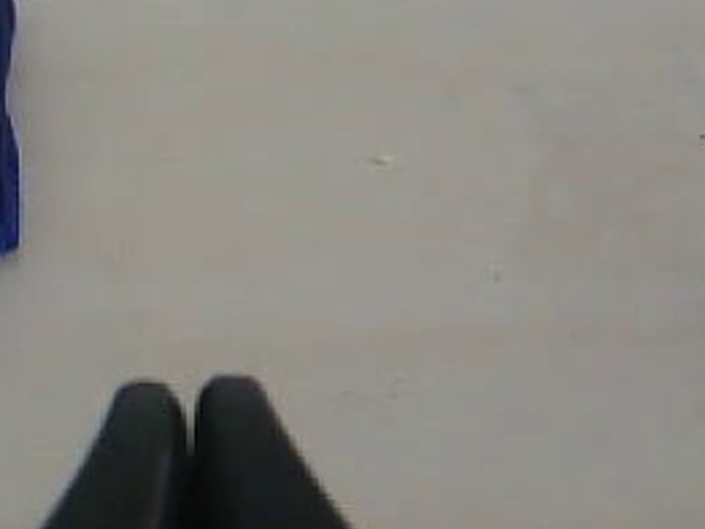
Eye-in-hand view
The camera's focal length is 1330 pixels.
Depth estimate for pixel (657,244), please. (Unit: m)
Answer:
0.403 m
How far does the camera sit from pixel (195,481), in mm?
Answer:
99 mm
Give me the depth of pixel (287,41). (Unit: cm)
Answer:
47.9 cm
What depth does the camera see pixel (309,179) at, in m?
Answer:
0.419 m
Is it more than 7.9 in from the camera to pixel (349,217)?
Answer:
yes
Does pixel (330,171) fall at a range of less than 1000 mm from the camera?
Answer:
yes
